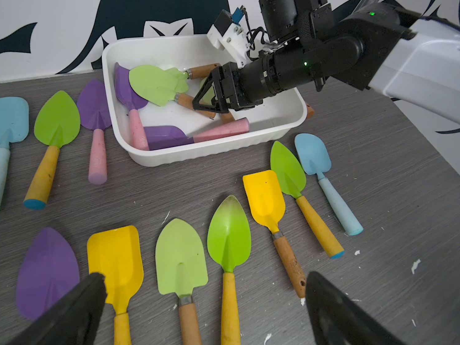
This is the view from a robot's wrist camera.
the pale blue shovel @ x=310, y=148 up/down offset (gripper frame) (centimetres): down: 8
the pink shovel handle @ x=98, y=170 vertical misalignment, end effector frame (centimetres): down: 6
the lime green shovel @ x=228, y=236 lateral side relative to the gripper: right
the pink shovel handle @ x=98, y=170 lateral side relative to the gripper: left
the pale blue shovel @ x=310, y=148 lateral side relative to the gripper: right
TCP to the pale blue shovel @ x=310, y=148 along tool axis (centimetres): 35
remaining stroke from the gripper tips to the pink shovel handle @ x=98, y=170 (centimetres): 22
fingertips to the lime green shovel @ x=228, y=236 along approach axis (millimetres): 189
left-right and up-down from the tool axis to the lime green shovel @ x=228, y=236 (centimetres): right: 5; down: 15
